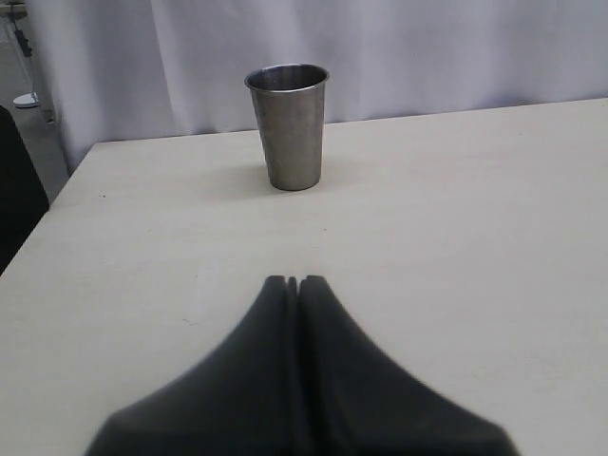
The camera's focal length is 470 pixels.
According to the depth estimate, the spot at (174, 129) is 0.651m from the camera.
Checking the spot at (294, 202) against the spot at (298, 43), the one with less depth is the spot at (294, 202).
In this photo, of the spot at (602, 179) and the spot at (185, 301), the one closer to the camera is the spot at (185, 301).
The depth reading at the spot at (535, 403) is 0.306m.
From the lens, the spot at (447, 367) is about 0.314m away.
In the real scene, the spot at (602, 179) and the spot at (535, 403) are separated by 0.277m, point to point.
